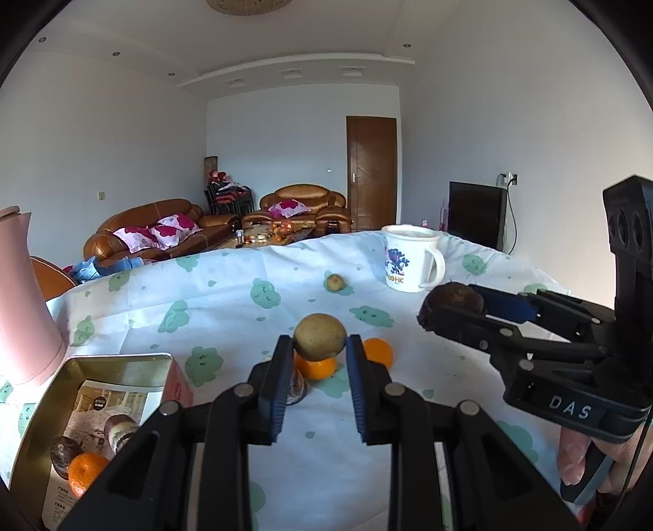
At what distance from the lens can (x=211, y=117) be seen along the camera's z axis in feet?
12.12

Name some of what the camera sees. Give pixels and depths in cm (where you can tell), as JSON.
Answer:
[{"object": "yellow-brown round fruit", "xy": [319, 337], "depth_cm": 11.8}, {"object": "open metal tin", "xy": [82, 413]}, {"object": "white mug", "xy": [410, 259], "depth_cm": 36.8}, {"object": "small yellow fruit", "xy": [334, 282], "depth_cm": 40.1}]

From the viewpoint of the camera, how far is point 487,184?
1460 millimetres

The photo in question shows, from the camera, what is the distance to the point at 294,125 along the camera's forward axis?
3.74m

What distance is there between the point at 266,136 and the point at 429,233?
4357 millimetres

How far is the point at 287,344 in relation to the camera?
0.11 metres

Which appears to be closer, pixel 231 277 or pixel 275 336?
pixel 275 336

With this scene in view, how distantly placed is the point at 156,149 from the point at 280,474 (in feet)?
12.85

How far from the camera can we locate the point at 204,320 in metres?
0.32

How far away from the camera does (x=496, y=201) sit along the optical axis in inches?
45.24

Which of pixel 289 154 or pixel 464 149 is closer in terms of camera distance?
pixel 464 149

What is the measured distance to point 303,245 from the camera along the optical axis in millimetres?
462

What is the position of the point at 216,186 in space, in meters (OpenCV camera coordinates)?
(-1.723, -1.560, 3.738)

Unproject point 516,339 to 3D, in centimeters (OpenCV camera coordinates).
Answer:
(9.0, 2.7, 8.6)

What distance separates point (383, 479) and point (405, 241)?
0.32 meters

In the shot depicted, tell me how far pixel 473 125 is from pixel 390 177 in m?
2.63

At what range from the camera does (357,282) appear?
17.15 inches

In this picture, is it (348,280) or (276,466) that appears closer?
(276,466)
